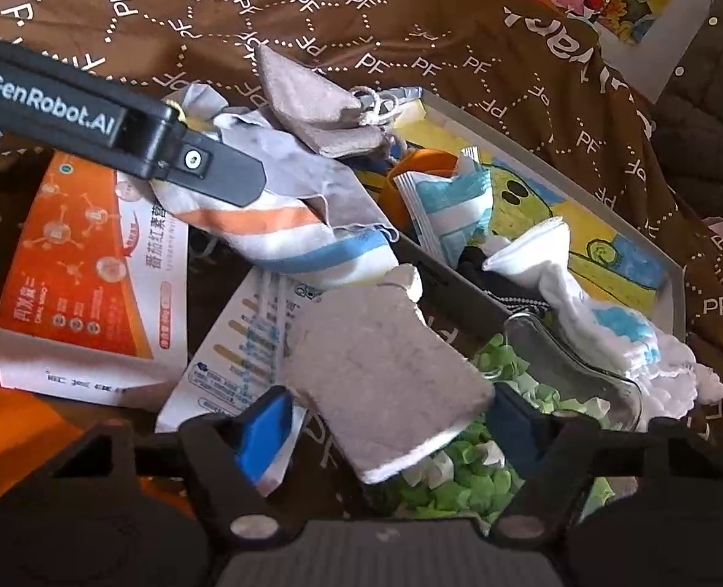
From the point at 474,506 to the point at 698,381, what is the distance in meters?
0.187

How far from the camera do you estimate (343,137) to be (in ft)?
0.977

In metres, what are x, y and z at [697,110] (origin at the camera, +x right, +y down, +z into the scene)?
(0.588, -0.323, 0.592)

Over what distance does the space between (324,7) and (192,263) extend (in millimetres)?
442

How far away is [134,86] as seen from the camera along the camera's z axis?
1.007 feet

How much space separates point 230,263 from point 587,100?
0.534 m

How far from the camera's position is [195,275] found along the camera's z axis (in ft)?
0.678

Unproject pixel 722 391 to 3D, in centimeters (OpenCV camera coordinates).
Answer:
(23.9, 6.8, 22.8)

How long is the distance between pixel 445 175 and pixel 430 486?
241 millimetres

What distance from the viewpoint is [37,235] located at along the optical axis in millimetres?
146

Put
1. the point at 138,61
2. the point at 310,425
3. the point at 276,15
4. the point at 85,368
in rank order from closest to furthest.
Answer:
the point at 85,368 < the point at 310,425 < the point at 138,61 < the point at 276,15

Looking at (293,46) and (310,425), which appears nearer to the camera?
(310,425)

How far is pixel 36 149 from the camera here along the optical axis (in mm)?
191

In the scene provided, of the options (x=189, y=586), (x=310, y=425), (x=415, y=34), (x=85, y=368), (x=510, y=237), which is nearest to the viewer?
(x=189, y=586)

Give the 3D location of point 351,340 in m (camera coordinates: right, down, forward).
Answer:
(-0.003, 0.016, 0.154)

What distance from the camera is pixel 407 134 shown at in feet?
1.488

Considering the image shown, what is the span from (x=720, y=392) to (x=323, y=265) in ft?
0.880

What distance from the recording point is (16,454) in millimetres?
129

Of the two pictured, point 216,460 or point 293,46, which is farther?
point 293,46

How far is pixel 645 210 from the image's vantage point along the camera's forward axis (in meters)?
0.443

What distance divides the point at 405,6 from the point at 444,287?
0.460 m

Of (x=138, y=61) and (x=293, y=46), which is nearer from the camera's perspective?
(x=138, y=61)

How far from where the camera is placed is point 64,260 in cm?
15.0
